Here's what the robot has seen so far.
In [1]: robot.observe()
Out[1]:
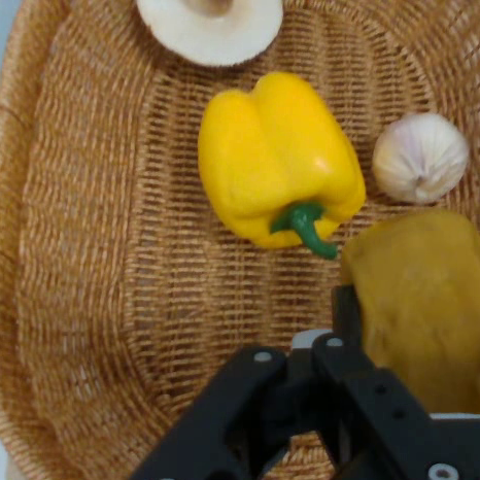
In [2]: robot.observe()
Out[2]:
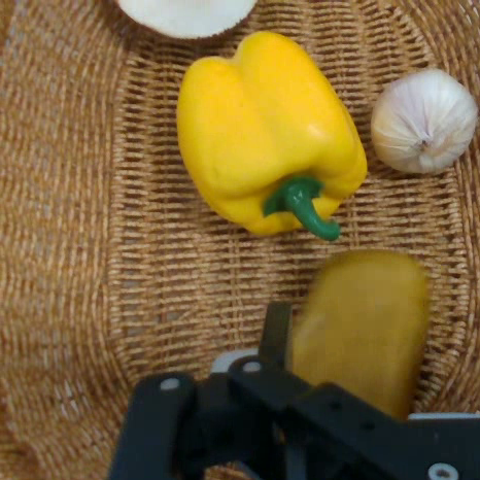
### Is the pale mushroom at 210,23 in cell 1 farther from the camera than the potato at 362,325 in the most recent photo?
yes

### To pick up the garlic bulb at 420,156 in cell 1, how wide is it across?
4.8 cm

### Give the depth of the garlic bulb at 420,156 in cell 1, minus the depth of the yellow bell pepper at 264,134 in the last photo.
6.1 cm

